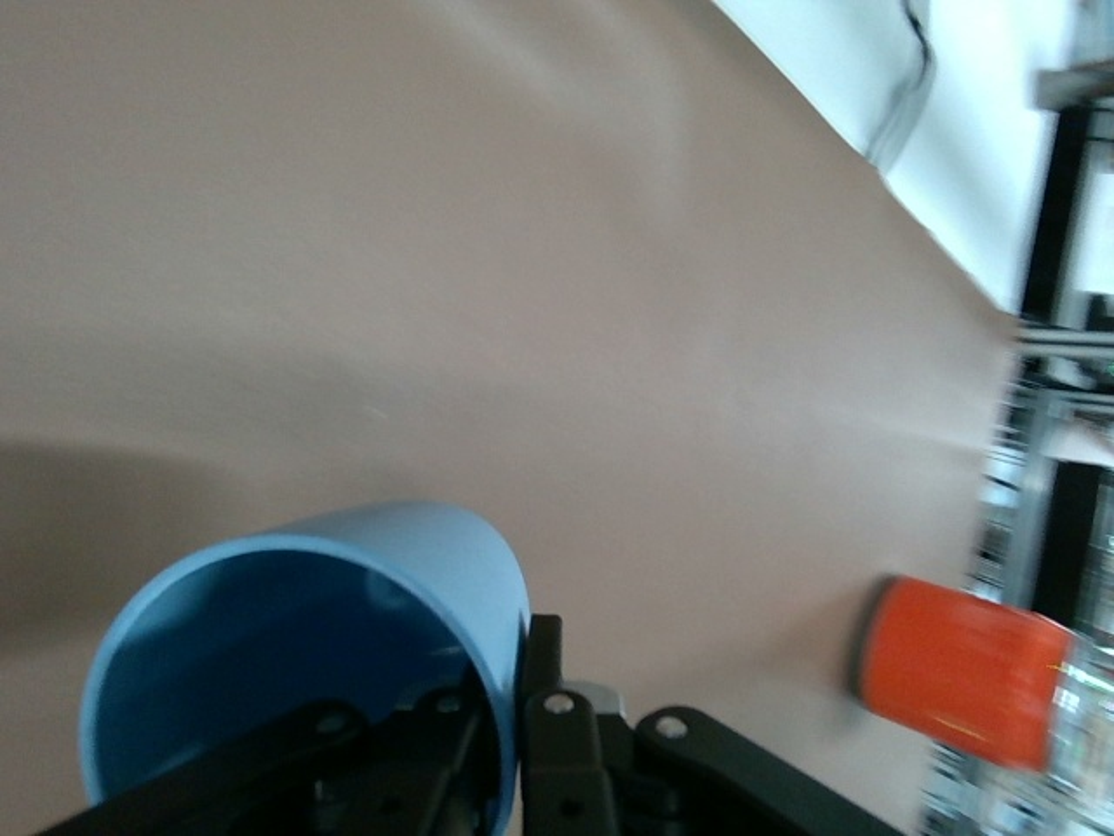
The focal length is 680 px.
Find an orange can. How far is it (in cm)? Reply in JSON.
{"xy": [965, 669], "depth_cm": 74.4}
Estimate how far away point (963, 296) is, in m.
0.933
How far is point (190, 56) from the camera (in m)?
0.239
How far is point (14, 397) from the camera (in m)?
0.218
